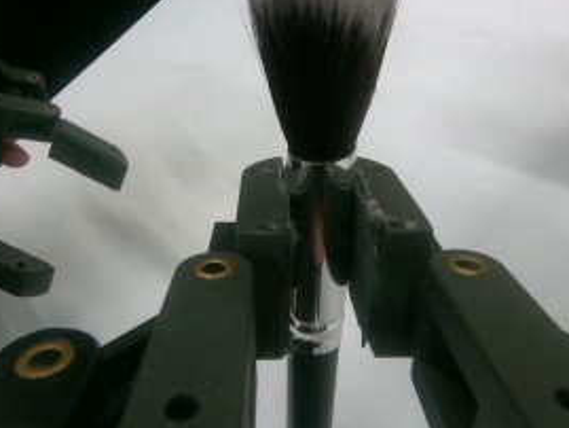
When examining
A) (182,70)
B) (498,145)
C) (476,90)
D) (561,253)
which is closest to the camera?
(561,253)

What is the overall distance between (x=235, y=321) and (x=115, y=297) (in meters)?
0.233

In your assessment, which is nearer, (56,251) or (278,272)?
(278,272)

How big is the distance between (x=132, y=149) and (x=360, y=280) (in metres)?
0.303

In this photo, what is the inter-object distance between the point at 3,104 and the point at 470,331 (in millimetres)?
232

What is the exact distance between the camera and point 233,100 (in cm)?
33.7

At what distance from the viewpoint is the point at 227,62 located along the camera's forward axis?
0.371 meters

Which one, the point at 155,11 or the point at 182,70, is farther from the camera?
the point at 155,11

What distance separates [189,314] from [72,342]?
0.052 ft

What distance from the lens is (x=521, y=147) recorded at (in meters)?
0.221

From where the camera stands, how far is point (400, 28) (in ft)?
1.009

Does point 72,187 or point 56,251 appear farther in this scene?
point 72,187

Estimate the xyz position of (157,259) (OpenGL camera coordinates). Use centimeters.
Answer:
(-7.7, -2.7, -27.7)

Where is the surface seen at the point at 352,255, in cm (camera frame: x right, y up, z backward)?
(1.4, -0.9, -9.6)

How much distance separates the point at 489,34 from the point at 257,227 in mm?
254

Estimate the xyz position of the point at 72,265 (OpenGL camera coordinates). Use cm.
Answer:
(-14.2, -3.5, -30.6)

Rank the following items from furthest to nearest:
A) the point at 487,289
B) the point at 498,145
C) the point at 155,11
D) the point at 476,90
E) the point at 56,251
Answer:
1. the point at 155,11
2. the point at 56,251
3. the point at 476,90
4. the point at 498,145
5. the point at 487,289

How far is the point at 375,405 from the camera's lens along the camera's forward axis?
0.596 feet

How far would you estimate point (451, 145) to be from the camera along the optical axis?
0.238m

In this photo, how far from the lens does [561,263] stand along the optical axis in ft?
0.602

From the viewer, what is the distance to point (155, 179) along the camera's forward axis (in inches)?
12.69

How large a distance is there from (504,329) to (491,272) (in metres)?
0.014

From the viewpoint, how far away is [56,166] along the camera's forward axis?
0.389m
